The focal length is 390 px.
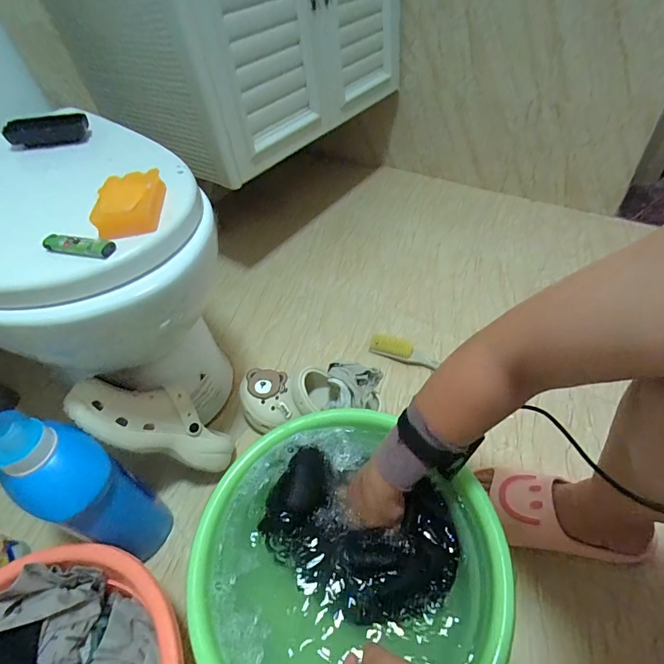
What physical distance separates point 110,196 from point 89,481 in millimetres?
354

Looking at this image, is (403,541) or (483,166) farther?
(483,166)

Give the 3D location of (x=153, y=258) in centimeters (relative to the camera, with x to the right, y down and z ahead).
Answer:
(-20.1, -8.4, 44.2)

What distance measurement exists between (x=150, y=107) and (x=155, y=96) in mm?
44

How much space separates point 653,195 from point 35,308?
1424 mm

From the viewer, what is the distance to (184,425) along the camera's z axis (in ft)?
1.956

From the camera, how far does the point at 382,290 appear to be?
933 millimetres

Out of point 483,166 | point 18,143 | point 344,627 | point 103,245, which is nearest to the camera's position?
point 103,245

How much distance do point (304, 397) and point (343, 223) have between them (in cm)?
62.7

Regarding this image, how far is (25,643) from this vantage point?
46.1 centimetres

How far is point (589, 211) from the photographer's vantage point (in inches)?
42.92

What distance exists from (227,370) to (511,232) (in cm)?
78.9

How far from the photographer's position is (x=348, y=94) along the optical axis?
0.933 m

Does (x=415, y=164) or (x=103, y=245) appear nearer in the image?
(x=103, y=245)

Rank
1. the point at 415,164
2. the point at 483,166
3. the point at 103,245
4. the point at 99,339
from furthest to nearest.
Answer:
the point at 415,164, the point at 483,166, the point at 99,339, the point at 103,245

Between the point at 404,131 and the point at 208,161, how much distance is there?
66.7cm

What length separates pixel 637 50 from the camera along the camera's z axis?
77.8 cm

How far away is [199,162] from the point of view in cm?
80.2

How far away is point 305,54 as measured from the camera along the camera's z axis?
2.720 ft

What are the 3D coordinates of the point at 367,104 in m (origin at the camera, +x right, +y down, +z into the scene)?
(0.094, -0.600, 1.027)

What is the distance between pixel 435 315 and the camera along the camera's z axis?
865 millimetres

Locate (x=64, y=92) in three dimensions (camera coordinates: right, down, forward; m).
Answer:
(-0.599, -0.537, 0.873)
